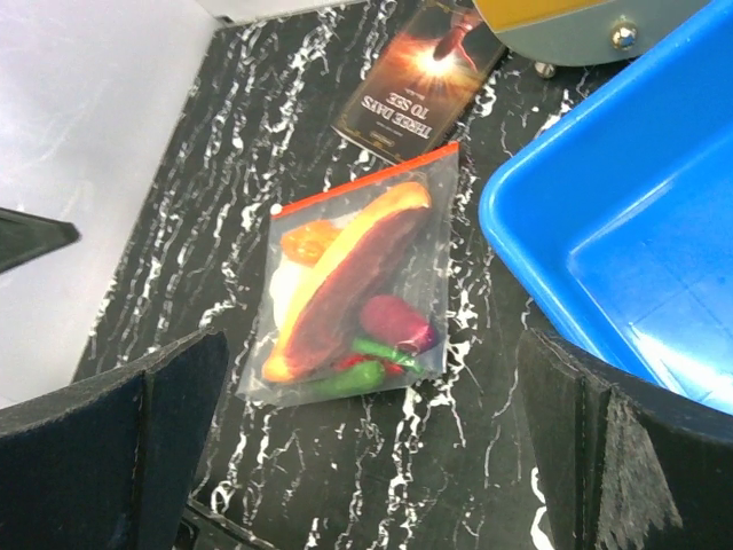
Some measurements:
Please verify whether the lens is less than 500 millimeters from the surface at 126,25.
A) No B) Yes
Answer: A) No
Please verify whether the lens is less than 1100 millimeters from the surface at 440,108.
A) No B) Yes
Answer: B) Yes
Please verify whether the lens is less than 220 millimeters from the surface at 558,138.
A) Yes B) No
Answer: B) No
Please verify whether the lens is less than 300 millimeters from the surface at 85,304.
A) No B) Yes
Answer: A) No
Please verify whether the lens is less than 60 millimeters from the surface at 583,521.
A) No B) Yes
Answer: A) No
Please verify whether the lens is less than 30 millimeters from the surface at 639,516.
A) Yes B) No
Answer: B) No
